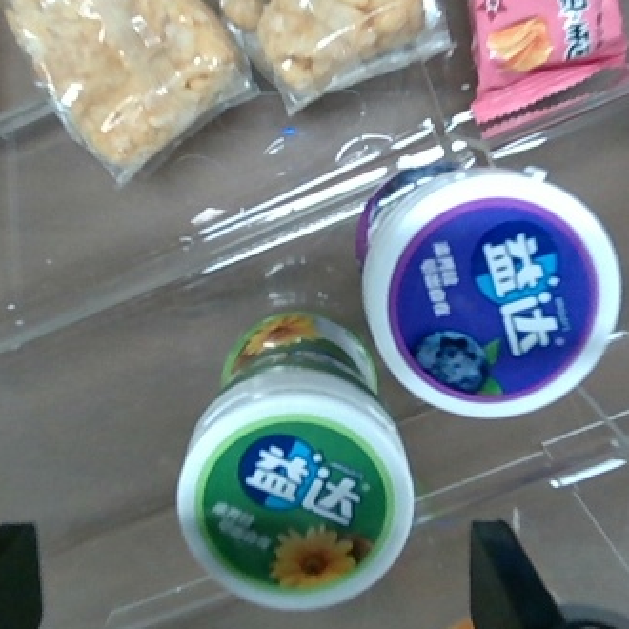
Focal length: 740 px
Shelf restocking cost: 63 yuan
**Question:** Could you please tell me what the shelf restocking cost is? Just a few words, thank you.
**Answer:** 63 yuan

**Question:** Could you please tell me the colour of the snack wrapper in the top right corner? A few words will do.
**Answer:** Pink

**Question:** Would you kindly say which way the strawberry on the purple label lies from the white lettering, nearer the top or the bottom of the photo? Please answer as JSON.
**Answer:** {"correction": "The fruit on the purple label is a blueberry, not a strawberry.", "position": "nearer the bottom of the photo"}

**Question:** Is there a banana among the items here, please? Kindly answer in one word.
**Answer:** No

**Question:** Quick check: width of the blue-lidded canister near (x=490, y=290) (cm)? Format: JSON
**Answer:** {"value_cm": 5.5}

